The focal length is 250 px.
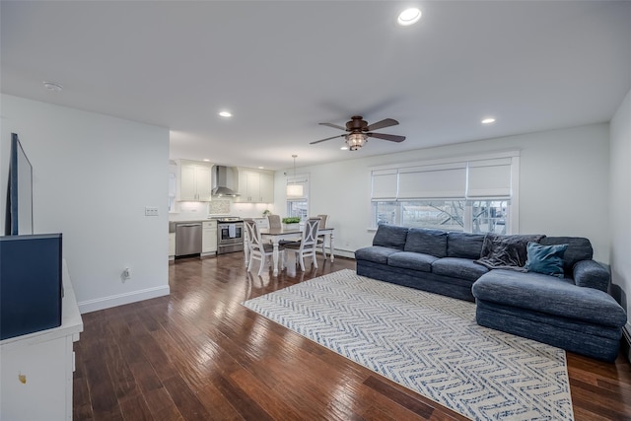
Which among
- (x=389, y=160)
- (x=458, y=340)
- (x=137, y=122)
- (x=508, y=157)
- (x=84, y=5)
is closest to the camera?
(x=84, y=5)

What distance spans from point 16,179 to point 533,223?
550cm

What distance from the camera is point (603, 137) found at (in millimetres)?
3344

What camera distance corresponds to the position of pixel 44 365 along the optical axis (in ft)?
3.45

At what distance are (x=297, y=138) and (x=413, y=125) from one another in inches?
71.2

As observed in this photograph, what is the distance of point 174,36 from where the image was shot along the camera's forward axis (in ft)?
5.58

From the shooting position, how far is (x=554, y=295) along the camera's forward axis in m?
2.33

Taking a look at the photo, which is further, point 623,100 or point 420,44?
point 623,100

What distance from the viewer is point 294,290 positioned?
12.4ft

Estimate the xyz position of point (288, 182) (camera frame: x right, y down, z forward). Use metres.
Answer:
(-0.81, -0.83, 7.64)

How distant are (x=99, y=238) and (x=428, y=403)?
3834 mm

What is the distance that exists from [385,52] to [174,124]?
2985mm

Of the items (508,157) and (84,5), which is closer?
(84,5)

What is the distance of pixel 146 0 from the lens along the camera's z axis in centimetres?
140

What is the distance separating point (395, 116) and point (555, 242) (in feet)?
8.72

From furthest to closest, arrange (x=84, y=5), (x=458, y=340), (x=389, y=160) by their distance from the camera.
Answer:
(x=389, y=160) → (x=458, y=340) → (x=84, y=5)

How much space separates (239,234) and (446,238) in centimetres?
506

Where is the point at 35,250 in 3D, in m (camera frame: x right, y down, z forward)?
(-1.09, 0.16, 0.99)

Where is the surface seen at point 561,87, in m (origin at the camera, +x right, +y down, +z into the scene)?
(2.31, -1.16, 2.39)

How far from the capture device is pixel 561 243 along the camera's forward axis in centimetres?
329

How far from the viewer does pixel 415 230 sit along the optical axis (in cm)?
462

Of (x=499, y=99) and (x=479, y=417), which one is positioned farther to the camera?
(x=499, y=99)

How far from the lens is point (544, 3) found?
1409 mm
